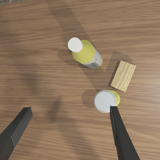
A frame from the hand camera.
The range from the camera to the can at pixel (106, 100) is 33 centimeters.
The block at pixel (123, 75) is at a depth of 43 centimeters.
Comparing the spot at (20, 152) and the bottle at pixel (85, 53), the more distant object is the spot at (20, 152).
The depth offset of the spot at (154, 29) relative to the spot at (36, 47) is -14 centimeters.
